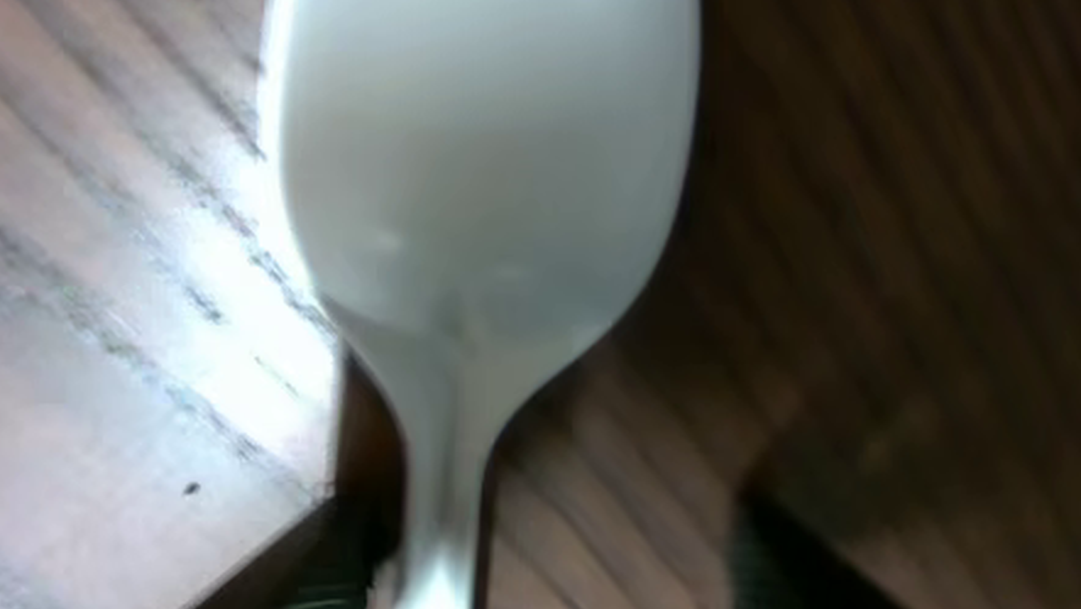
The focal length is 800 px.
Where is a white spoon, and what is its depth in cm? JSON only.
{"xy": [480, 81], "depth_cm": 6.7}
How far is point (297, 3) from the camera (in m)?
0.068
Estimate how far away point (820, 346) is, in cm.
8.6
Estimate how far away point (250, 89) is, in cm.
7.4
